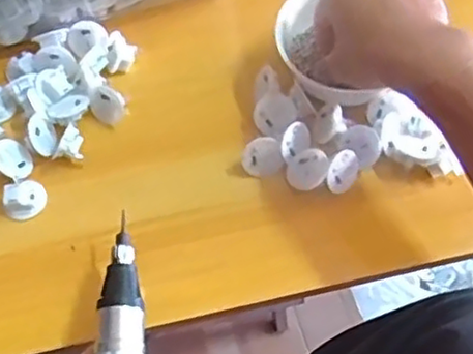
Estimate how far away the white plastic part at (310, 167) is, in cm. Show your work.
Edges: (285, 170), (328, 170)
Physical span ≈ 3.3 cm
Apparent span = 328 - 285 = 43 px
Focal length ≈ 690 px
Distance = focal length · physical span / apparent span = 690 · 3.3 / 43 = 53.0 cm
